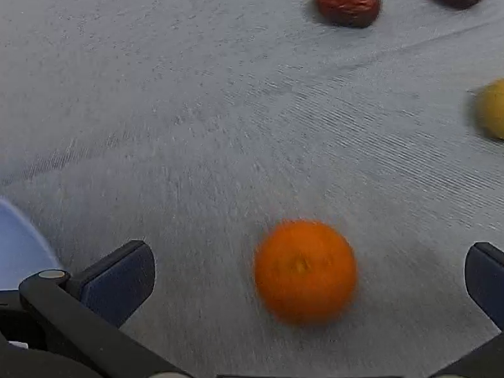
Operator: Which 3D move takes the grey cloth at (197, 86) to the small orange at (306, 271), stated as camera left/right, up/down and forward/back distances?
1. right 2 inches, down 3 inches and back 3 inches
2. left 2 inches, up 3 inches and back 3 inches
3. right 2 inches, up 3 inches and back 3 inches
4. left 2 inches, down 3 inches and back 3 inches
Robot: 1
Operator: Does the small orange at (306, 271) come in wider than 0.9 inches?
1. No
2. Yes
Robot: 2
